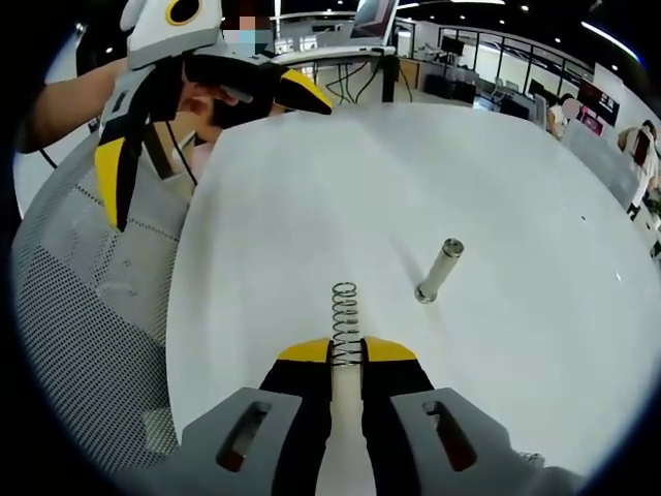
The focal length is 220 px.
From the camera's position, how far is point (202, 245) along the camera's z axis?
0.184 meters

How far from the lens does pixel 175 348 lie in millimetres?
119

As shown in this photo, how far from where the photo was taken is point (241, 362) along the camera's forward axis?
11.8 cm

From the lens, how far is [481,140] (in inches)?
13.30

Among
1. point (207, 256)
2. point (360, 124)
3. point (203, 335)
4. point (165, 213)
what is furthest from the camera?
point (360, 124)

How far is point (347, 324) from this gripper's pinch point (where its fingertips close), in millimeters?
14

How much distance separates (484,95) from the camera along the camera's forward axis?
318.5 centimetres

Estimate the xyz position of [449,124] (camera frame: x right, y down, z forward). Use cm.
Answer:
(23.7, -25.7, 37.9)

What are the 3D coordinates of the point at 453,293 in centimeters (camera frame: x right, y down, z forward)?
(8.6, 3.8, 14.6)

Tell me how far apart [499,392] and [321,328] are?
0.136 meters

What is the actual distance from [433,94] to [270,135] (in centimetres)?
510.7

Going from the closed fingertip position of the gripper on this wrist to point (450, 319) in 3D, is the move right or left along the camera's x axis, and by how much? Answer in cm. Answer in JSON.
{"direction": "right", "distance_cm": 7.4}

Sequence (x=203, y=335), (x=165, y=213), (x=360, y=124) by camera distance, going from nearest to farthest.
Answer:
(x=203, y=335) < (x=165, y=213) < (x=360, y=124)

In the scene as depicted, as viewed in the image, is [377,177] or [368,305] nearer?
[368,305]

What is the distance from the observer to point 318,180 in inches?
9.41

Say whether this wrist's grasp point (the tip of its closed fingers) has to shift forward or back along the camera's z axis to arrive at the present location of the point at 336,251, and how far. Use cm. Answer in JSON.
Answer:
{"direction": "forward", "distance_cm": 4.9}

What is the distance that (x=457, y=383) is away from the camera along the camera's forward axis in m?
0.104

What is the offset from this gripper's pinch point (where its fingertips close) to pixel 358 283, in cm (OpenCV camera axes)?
(1.0, -3.3, 3.0)

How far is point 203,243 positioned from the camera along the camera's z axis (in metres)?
0.185

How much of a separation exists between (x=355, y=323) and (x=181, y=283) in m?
0.154

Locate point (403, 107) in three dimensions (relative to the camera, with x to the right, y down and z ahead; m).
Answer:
(0.153, -0.328, 0.440)

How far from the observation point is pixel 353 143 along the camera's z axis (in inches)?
11.82

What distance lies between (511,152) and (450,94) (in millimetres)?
4892

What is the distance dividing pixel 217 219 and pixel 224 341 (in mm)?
132

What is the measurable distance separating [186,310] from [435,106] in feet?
2.180

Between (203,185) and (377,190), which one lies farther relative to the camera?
(203,185)

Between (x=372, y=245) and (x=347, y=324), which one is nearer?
(x=347, y=324)
